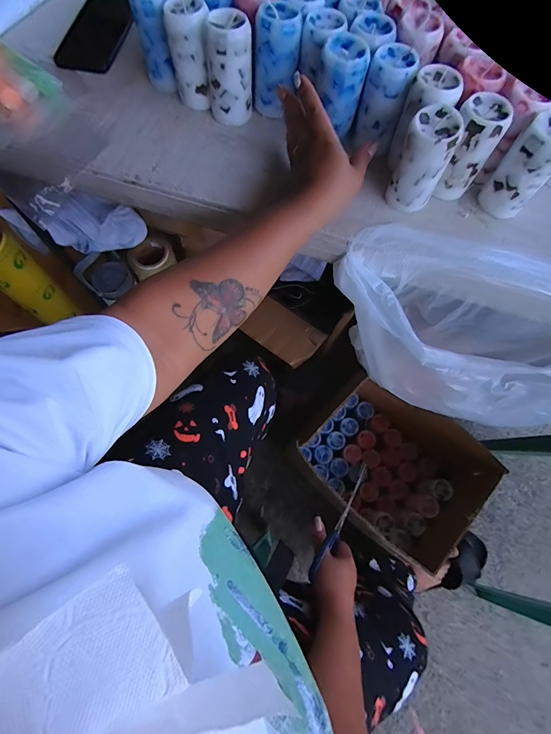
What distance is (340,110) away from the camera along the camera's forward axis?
0.40m

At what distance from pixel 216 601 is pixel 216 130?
505 millimetres

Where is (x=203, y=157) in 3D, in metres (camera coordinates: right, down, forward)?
(-0.088, -0.257, 0.435)

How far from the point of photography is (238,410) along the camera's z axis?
1.779ft

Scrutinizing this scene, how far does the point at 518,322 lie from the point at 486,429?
80.9cm

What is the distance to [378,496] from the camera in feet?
2.97

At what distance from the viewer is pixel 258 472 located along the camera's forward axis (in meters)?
1.02

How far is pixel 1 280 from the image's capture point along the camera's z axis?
29.75 inches

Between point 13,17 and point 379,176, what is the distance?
0.57 metres

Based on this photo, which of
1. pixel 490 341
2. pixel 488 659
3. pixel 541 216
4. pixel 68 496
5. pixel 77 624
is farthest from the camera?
pixel 488 659

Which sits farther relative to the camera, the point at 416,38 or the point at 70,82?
the point at 70,82

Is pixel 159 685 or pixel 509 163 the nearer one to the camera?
pixel 159 685

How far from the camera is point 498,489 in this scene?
1.04 metres

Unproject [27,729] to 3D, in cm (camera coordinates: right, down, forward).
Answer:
(-6.5, 9.5, 9.3)

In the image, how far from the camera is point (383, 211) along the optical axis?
421mm

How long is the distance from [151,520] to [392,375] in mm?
430

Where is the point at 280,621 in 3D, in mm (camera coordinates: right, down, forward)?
(4, 177, 246)

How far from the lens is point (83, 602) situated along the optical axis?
0.11 meters

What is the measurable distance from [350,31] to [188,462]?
537 millimetres

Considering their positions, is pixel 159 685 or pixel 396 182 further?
pixel 396 182

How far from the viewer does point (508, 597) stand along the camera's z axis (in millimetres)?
836

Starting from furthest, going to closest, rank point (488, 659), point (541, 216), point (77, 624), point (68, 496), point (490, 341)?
point (488, 659)
point (490, 341)
point (541, 216)
point (68, 496)
point (77, 624)

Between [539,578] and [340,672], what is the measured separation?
0.91m
